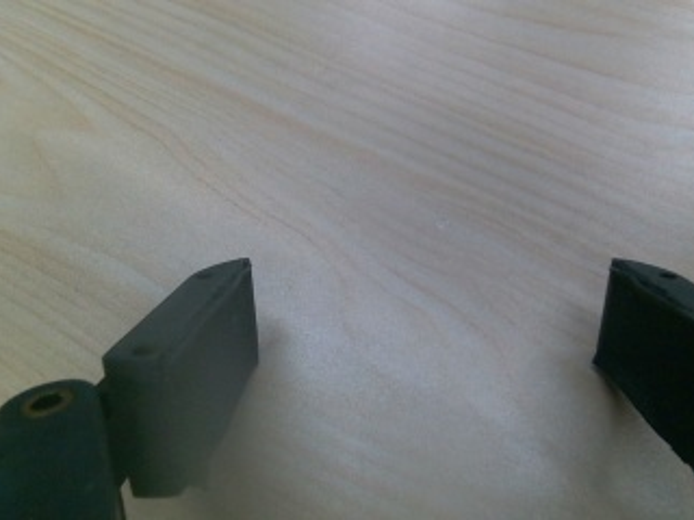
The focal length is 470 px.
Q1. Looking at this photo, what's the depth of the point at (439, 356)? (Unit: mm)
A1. 102

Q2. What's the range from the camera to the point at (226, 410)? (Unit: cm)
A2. 8.0

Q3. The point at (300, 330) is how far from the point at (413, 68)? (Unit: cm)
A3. 9.2

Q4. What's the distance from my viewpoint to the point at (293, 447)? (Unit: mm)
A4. 95

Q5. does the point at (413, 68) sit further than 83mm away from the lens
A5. yes

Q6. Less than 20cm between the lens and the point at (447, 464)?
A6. yes

